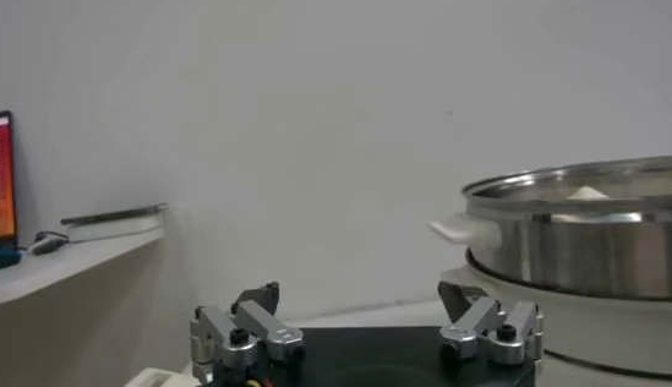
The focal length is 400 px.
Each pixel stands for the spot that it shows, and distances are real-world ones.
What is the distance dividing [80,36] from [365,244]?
60.8cm

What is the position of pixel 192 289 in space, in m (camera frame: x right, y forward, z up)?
(-0.260, 0.729, -0.174)

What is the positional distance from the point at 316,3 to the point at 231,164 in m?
0.308

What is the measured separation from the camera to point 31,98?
69.8 cm

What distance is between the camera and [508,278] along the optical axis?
0.325 metres

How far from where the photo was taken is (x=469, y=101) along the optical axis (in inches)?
26.89

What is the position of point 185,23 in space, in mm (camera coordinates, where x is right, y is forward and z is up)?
(-255, 680, 287)

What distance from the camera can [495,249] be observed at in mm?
334

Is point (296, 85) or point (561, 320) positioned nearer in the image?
point (561, 320)

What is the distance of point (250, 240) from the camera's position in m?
0.718

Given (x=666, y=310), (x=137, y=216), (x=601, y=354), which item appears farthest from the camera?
(x=137, y=216)

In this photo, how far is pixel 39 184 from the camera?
2.332 ft

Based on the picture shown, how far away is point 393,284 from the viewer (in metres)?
0.722

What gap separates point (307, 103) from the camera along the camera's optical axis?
689mm

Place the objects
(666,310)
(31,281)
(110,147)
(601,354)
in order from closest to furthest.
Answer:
(666,310) < (601,354) < (31,281) < (110,147)

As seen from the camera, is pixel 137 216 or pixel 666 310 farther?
pixel 137 216

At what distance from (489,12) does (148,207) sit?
647mm

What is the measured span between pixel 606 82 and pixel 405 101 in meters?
0.343

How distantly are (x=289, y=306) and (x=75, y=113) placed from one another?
0.507m

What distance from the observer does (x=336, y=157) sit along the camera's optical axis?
0.698 meters

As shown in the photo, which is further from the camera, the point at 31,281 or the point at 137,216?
the point at 137,216

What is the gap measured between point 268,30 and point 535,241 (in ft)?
1.821

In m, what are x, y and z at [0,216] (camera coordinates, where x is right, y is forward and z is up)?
(-0.566, 0.676, -0.038)
